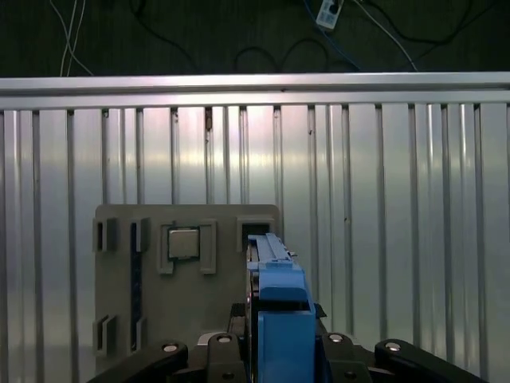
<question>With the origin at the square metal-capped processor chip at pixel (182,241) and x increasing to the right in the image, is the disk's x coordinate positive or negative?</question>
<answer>positive</answer>
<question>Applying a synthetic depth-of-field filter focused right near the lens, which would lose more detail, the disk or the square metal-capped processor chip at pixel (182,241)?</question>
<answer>the square metal-capped processor chip</answer>
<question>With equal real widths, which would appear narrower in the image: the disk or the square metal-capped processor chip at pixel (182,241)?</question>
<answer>the square metal-capped processor chip</answer>
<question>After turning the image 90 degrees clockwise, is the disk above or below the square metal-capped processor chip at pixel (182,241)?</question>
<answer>below</answer>
